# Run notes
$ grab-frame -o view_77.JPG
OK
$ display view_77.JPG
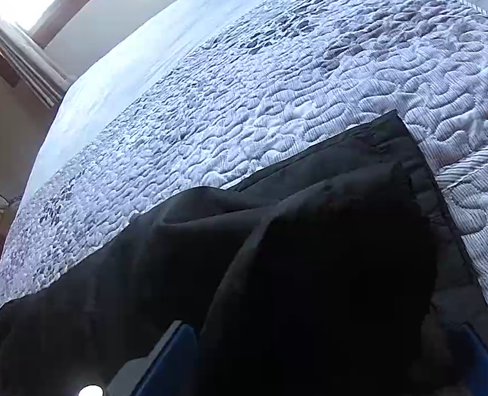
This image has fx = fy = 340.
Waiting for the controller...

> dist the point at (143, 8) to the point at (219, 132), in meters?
distance from the point at (143, 8) to the point at (219, 132) is roughly 1.940 m
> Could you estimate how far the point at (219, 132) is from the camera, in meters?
The point at (219, 132) appears at a camera distance of 0.404 m.
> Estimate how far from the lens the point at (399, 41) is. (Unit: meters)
The photo places the point at (399, 41) at a depth of 0.320 m.
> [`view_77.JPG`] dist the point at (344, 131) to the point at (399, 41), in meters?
The estimated distance from the point at (399, 41) to the point at (344, 131) is 0.152 m.
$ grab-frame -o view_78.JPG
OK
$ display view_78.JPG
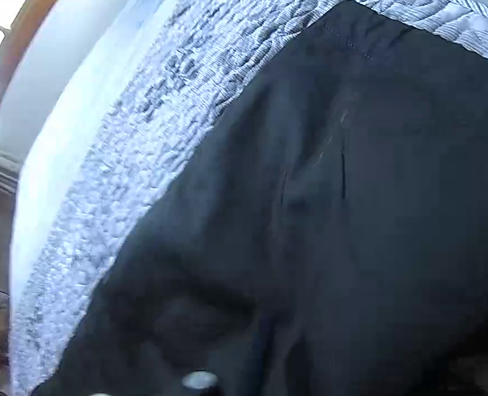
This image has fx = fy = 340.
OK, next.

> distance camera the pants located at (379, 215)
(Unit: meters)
In this image, the depth of the pants located at (379, 215) is roughly 0.109 m.
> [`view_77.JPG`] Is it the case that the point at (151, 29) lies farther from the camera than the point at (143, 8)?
Nope
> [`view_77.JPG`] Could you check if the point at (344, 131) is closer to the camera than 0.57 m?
Yep
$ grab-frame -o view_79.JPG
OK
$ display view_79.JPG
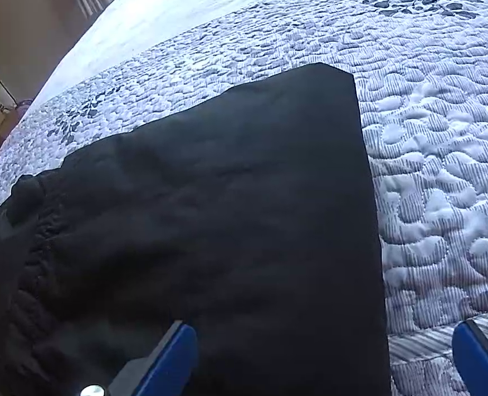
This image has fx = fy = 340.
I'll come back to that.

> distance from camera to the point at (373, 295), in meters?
The distance between the lens and the point at (373, 295) is 0.135 m.
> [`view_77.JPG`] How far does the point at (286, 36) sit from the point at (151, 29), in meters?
The actual distance between the point at (151, 29) and the point at (286, 36) is close to 1.030 m.
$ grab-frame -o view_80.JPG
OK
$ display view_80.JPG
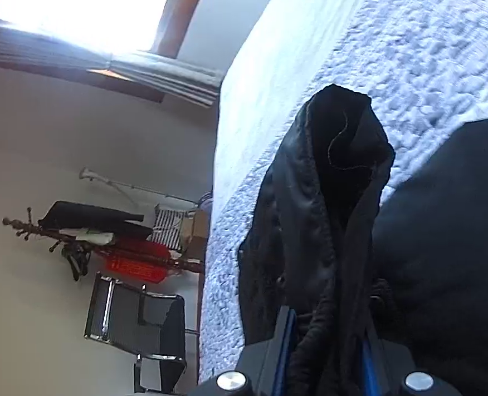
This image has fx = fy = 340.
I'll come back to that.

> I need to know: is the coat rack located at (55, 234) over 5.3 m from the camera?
Nope
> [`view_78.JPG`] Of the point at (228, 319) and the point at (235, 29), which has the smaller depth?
Of the point at (228, 319) and the point at (235, 29), nearest the camera position is the point at (228, 319).
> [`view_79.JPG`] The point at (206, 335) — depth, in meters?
The camera sees the point at (206, 335) at a depth of 0.147 m.
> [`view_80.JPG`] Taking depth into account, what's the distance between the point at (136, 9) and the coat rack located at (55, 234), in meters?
Taking depth into account, the point at (136, 9) and the coat rack located at (55, 234) are 1.555 m apart.
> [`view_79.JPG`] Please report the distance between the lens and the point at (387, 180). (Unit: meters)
The camera depth at the point at (387, 180) is 0.207 m.
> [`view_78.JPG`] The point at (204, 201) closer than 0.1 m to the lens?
Nope
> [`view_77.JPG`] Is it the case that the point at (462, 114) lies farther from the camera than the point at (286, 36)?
Nope
